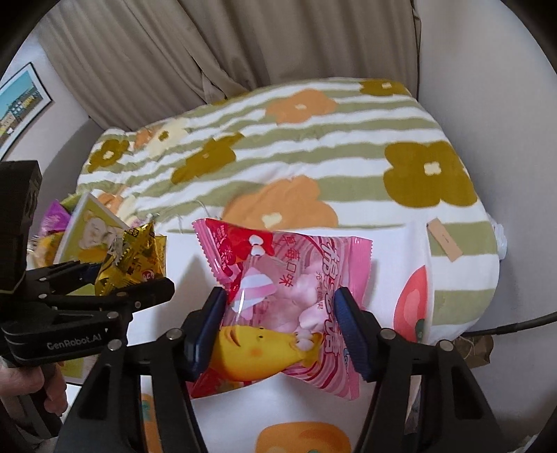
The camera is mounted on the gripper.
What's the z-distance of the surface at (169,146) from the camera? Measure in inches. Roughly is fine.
Roughly 34in.
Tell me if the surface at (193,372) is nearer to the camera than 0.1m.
yes
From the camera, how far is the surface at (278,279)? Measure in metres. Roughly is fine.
It's roughly 0.12m from the lens.
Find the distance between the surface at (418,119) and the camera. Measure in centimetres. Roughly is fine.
About 52cm from the camera.
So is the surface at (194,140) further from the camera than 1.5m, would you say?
no
